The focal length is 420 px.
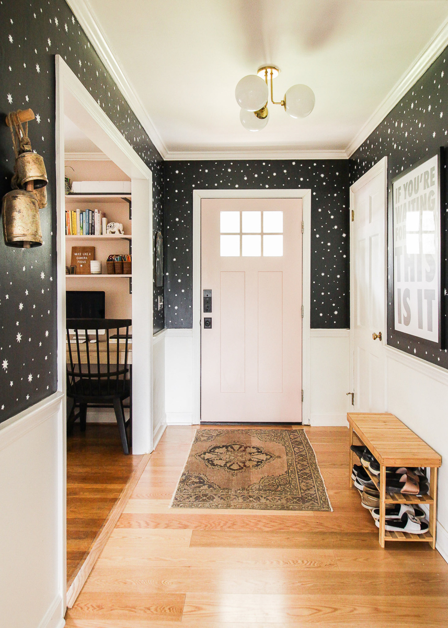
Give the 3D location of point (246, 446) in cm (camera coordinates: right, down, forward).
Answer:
(18, 103, 325)

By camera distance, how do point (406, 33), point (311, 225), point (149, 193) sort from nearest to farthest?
point (406, 33) → point (149, 193) → point (311, 225)

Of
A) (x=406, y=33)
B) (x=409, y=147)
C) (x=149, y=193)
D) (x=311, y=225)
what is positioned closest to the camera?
(x=406, y=33)

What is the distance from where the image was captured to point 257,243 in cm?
374

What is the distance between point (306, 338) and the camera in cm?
373

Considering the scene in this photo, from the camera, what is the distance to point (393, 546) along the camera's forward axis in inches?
79.4

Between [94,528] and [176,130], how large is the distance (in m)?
2.73

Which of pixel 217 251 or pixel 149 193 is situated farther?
pixel 217 251

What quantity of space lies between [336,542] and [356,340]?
1.88 metres

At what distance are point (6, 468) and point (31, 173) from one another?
848 mm

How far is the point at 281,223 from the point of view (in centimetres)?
373

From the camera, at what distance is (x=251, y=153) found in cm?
365

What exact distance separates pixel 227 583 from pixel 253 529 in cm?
43

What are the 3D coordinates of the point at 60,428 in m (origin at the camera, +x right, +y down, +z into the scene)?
(-0.62, 0.43, 1.57)

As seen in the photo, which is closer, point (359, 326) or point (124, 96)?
point (124, 96)

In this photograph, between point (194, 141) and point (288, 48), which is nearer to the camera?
point (288, 48)

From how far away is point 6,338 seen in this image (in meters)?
1.21

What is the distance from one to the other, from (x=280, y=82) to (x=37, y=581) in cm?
267

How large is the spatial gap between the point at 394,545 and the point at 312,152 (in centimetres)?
300

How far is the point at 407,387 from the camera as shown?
7.89ft

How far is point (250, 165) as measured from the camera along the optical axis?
3.72m

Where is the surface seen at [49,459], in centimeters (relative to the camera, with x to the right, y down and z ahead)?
(-62, 52, 149)

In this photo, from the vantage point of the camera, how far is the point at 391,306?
107 inches
